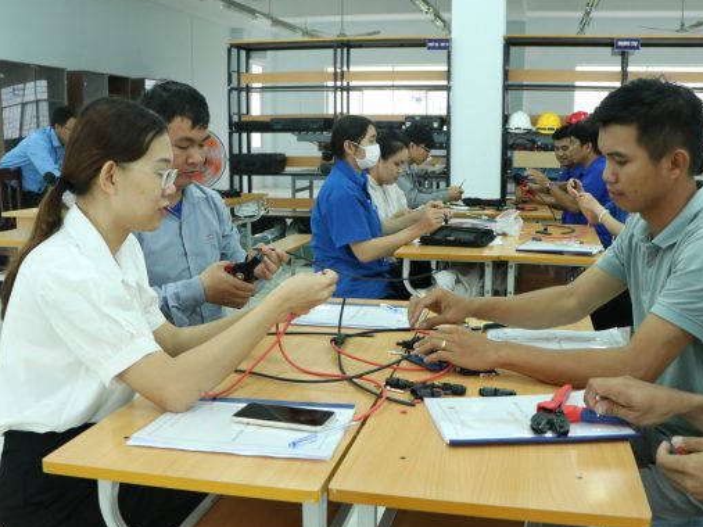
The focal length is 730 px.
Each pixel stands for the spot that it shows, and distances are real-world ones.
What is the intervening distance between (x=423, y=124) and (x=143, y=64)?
20.8 ft

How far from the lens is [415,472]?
3.76ft

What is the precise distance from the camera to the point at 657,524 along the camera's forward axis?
1422 millimetres

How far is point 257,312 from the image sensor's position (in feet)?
4.97

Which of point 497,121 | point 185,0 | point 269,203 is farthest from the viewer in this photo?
point 185,0

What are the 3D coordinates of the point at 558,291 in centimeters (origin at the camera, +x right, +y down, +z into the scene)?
(60, 8, 209)

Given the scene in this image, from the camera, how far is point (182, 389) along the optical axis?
4.54 feet

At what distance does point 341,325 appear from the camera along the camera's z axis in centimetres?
209

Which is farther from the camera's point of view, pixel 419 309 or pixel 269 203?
pixel 269 203

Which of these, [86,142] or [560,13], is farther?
[560,13]

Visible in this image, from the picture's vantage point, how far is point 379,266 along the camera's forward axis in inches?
144

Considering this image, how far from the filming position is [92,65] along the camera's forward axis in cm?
1030

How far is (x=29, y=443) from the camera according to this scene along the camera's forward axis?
144cm

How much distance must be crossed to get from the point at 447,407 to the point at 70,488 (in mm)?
751

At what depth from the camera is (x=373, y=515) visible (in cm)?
116

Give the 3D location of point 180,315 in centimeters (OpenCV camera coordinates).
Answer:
(-53, 16, 226)

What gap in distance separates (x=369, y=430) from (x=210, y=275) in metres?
0.95

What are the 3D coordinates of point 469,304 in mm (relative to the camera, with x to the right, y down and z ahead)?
(325, 113, 2001)

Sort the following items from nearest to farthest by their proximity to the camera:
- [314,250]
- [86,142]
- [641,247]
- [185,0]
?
[86,142], [641,247], [314,250], [185,0]

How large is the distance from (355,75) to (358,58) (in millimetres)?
8333

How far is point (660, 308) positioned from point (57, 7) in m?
9.79

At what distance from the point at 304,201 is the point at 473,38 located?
94.7 inches

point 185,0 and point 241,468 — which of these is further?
point 185,0
